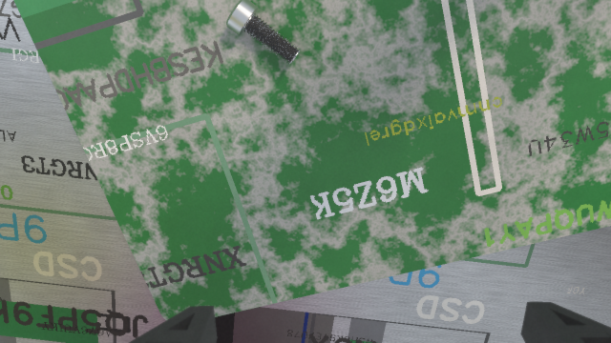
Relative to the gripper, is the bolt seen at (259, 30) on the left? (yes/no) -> yes
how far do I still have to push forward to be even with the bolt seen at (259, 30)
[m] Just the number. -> 0.178
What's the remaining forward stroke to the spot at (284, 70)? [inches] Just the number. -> 7.5
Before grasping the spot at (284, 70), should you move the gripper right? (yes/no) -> no
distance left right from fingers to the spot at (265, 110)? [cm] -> left: 3.8
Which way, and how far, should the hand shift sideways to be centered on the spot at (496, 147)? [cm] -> right: 10.5
